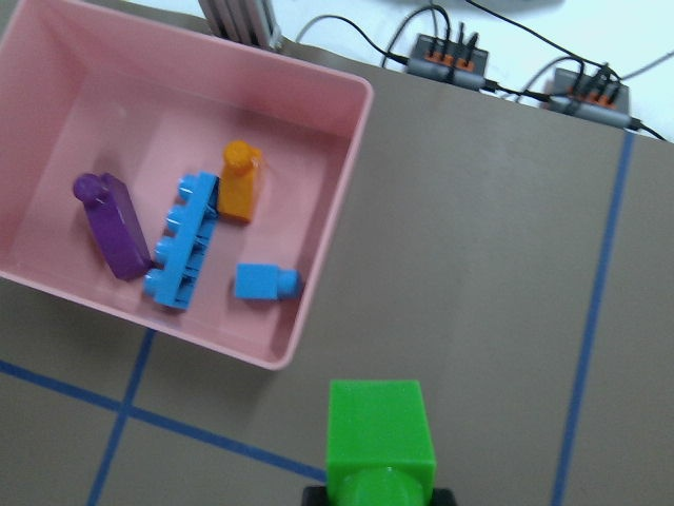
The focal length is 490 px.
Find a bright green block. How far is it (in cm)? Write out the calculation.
Location: (380, 445)
Edges: (328, 443), (431, 443)
Span in the image = 431 - 328 = 103 px
Actual span: about 3.0 cm
Distance from the camera = focal length * actual span / span in the image = 490 * 3.0 / 103 = 14.3 cm
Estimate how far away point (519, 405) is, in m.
0.442
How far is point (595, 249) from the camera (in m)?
0.468
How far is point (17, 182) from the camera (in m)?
0.471
